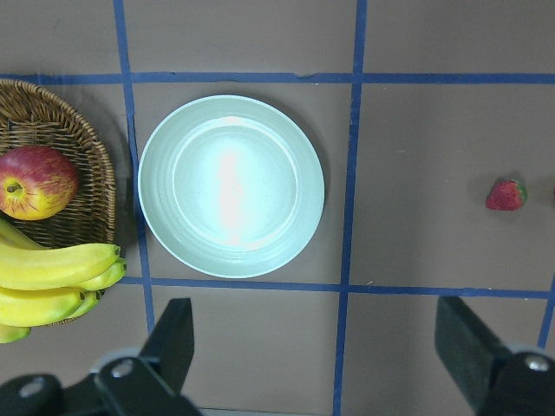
Q: Keeping the plate at (x=231, y=178) where it is, which way must the strawberry at (x=507, y=195) be moved to reach it, right or left?
A: left
Q: Hey, if I nudge the gripper 400 millimetres forward, are the fingertips going to end up short of the strawberry at (x=507, y=195)? Return a boolean.
A: False
